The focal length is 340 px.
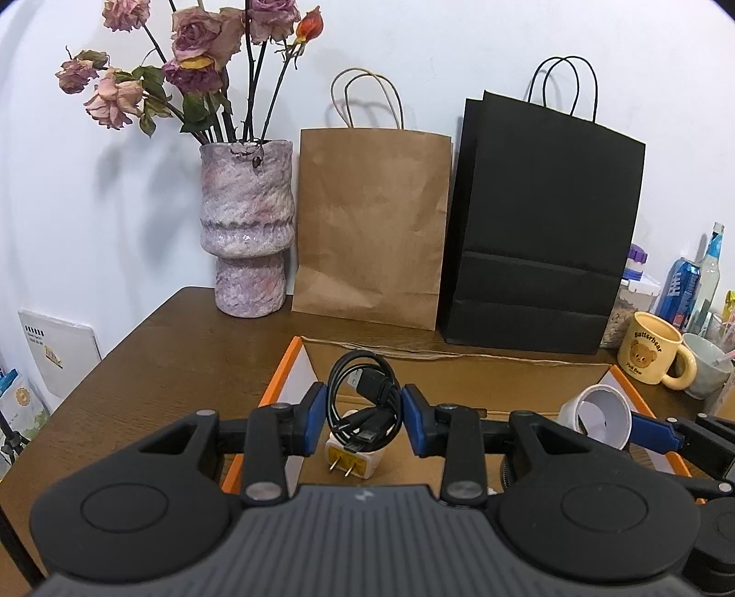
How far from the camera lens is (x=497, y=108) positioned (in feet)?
1.08

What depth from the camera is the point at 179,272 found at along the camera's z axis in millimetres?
567

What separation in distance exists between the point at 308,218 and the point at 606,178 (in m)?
0.41

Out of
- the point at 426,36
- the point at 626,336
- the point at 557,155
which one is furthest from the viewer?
the point at 626,336

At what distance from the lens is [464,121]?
15.83 inches

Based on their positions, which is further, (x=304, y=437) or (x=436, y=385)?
(x=436, y=385)

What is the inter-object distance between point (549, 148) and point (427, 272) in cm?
23.2

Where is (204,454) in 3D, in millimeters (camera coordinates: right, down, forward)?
(-39, 36, 72)

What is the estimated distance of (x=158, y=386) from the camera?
31.7 centimetres

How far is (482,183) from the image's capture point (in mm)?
368

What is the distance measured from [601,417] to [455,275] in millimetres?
282

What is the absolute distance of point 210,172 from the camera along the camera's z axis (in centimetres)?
36.9

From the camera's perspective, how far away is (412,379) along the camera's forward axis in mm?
318

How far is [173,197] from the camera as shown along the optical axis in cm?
50.8

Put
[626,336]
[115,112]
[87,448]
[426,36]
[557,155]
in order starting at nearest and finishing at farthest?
[87,448]
[115,112]
[557,155]
[426,36]
[626,336]

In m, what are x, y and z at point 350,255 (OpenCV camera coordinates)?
(-0.021, -0.069, 0.463)

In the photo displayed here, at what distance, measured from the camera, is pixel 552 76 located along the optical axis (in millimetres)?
380

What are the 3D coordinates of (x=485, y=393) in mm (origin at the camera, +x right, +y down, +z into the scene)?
(119, 87, 319)

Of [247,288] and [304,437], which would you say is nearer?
[304,437]

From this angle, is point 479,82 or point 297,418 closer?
point 297,418

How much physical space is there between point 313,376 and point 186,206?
40.3cm

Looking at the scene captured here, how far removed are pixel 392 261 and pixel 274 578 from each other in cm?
43.0

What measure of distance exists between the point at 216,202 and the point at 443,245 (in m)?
0.30
